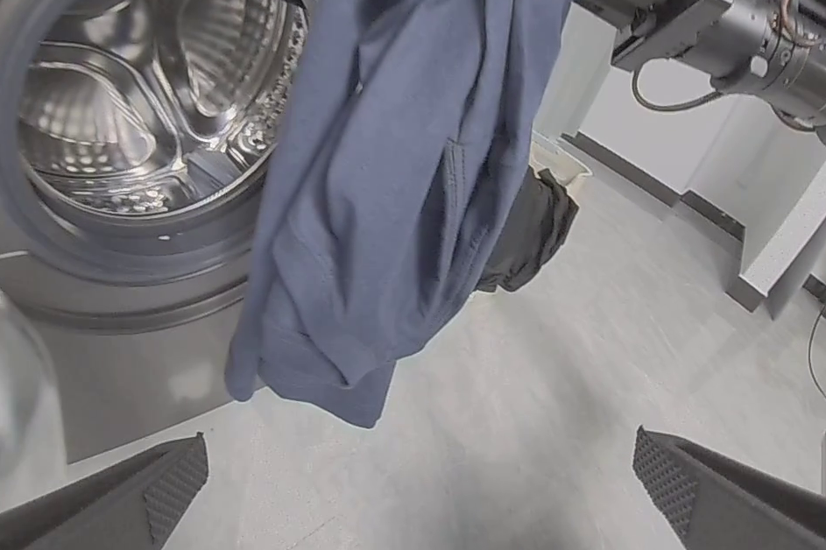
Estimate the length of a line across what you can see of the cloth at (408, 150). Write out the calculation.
Actual size ≈ 12.3 cm
Endpoints: (285, 114), (520, 183)
Size in the image = √((520 - 285)² + (183 - 114)²) = 245 px
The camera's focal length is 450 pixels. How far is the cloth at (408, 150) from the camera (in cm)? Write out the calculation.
Distance from the camera = focal length × actual size / size in the image = 450 × 12.3 / 245 = 22.6 cm
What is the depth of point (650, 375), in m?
1.035
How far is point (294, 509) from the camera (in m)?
0.536
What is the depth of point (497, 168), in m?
0.231
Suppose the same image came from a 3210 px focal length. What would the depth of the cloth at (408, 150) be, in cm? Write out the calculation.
Distance from the camera = focal length × actual size / size in the image = 3210 × 12.3 / 245 = 161.2 cm
